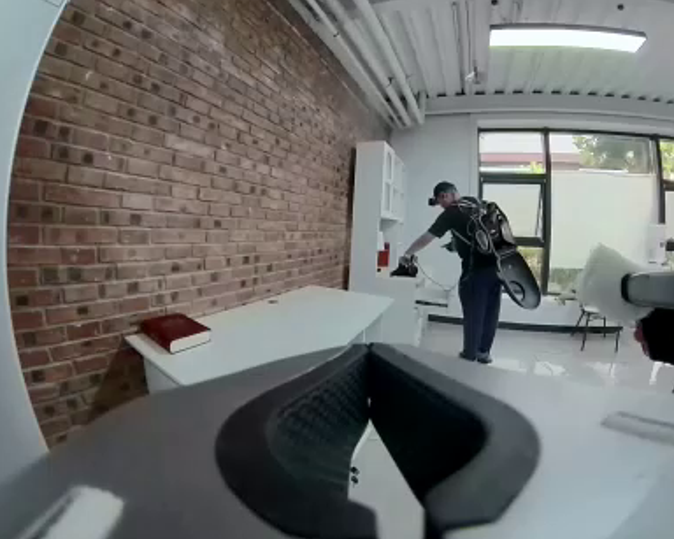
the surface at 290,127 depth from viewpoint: 1.44 m
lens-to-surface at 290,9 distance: 1.16 m
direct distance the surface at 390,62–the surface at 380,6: 0.49 m
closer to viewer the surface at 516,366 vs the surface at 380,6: the surface at 380,6
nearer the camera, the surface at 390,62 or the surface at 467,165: the surface at 390,62
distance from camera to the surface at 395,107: 2.64 m
